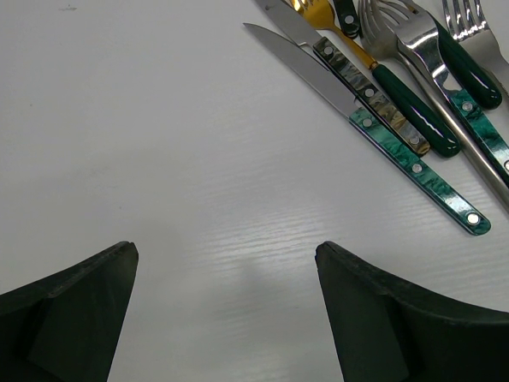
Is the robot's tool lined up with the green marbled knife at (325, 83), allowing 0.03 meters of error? No
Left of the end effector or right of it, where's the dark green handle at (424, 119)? Right
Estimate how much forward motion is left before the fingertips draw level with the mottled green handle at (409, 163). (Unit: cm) 8.4 centimeters
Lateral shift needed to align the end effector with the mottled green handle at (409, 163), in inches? Right 4.8 inches
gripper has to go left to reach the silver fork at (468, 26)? No
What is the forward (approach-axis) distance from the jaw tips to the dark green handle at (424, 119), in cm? 10.5 centimeters
